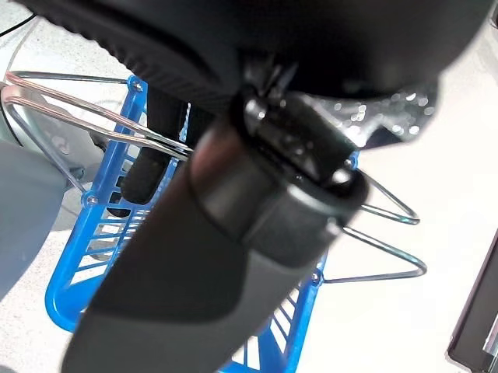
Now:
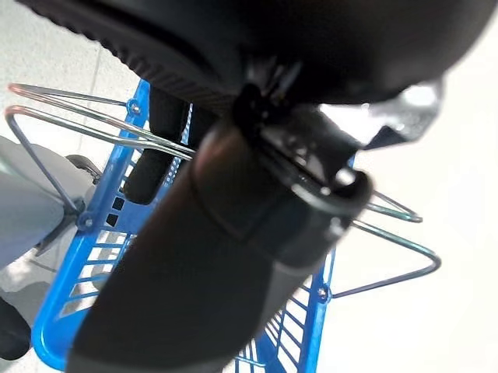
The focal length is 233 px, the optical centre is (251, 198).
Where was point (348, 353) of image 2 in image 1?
out of view
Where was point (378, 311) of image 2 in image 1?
[311, 359]
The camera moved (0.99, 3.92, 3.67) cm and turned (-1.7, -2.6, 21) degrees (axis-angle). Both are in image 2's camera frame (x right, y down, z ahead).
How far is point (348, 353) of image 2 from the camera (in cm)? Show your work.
In image 1: out of view, so can't triangulate
Estimated depth ≈ 61.6 cm
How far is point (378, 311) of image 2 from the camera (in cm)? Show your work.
In image 1: (311, 359)
Lens distortion: small
Corrected for the turn = (311, 359) rotated by (1.7, 2.6, -21) degrees = (374, 318)
Parallax in y = 318 - 311 = 7 px, too small to triangulate
Estimated depth ≈ 65.2 cm
